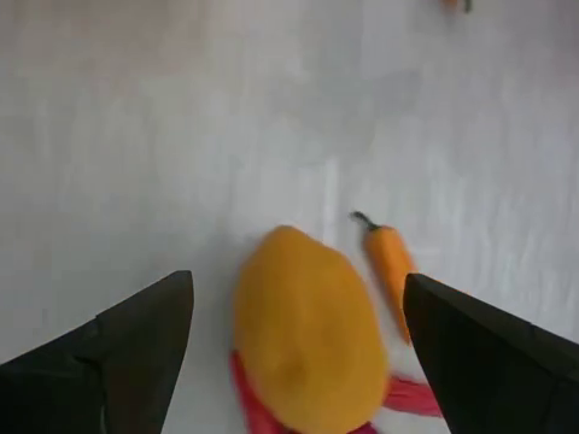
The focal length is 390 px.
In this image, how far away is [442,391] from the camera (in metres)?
0.09

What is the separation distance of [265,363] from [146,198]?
3.64 inches

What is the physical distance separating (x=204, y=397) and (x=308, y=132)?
13.0cm

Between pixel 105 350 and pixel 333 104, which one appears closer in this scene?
pixel 105 350

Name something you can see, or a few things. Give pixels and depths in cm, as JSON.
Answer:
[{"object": "plump yellow-orange fruit", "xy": [308, 332], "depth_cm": 12.7}, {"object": "thin orange stick", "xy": [391, 268], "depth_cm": 17.7}]

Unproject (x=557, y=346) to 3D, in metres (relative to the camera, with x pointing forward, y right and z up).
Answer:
(0.070, 0.046, -0.022)

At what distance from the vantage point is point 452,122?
0.663ft

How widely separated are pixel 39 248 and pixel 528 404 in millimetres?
180

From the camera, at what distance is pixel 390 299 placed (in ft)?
0.60

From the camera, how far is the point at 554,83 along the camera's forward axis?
0.21 meters

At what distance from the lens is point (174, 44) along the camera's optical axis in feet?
0.60

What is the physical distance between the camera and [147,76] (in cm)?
18.1

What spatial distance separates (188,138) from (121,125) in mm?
31

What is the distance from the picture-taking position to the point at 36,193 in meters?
0.17

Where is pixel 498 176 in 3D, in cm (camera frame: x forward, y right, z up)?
(20.3, 10.4, 2.0)

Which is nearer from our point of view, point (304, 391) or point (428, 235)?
point (304, 391)

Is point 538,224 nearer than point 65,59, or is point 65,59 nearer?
point 65,59

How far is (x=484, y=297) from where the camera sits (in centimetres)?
19.4
